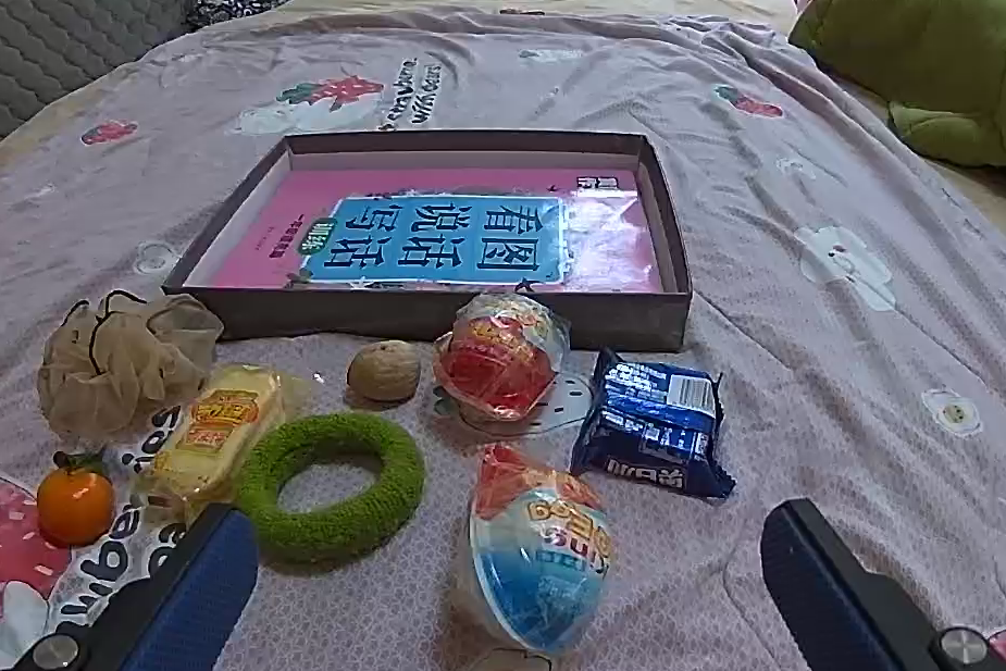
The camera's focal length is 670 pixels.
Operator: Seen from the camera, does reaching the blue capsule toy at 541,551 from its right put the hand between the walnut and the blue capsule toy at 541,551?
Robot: no
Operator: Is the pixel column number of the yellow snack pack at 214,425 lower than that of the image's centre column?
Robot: yes
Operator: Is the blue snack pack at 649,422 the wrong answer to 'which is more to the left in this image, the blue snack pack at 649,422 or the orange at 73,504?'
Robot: yes
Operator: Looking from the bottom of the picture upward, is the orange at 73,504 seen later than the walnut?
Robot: no
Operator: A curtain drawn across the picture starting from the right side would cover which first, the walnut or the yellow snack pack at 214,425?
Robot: the walnut
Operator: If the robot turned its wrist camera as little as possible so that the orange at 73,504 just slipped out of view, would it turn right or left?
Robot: right
